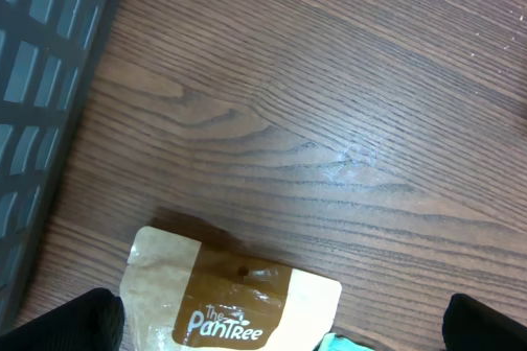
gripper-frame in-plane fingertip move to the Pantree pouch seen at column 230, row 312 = 1.3 inches to the left, 4.1 inches down
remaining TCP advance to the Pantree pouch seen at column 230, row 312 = 3.8 inches
